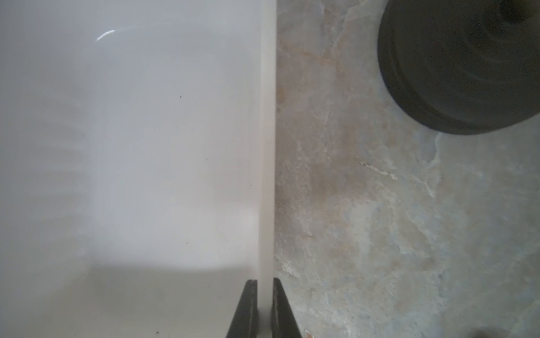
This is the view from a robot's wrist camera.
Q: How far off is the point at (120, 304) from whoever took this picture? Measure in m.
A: 0.152
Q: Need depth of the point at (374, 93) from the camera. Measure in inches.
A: 5.2
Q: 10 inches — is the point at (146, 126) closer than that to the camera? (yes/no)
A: Yes.
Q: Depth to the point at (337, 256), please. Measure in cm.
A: 14.1
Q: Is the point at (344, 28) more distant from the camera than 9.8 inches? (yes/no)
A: No.
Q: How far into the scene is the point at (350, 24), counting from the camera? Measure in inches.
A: 5.2
